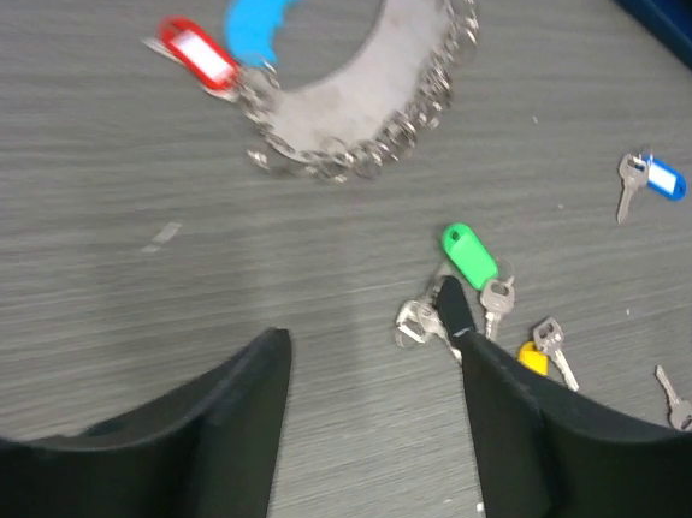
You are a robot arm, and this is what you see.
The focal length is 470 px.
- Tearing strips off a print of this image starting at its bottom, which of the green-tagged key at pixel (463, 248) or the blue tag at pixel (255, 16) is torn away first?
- The green-tagged key
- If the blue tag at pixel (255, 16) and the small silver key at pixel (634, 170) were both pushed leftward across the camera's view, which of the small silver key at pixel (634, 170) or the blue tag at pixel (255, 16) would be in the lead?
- The blue tag
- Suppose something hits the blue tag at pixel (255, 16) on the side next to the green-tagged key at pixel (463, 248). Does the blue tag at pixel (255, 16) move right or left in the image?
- Left
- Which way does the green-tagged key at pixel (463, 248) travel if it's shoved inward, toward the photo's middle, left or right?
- Left
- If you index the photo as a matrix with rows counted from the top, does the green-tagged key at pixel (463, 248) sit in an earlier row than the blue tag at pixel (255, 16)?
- No
